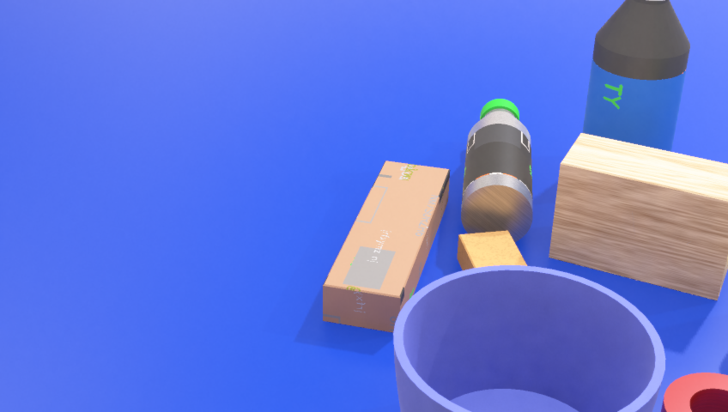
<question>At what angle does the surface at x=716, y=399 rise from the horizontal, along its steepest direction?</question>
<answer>Roughly 90°</answer>
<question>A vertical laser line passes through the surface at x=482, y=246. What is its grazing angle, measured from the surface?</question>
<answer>Roughly 90°</answer>
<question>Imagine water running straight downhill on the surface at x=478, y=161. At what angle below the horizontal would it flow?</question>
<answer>Roughly 38°</answer>
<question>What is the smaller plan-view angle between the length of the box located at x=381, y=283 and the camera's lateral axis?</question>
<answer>Roughly 76°</answer>
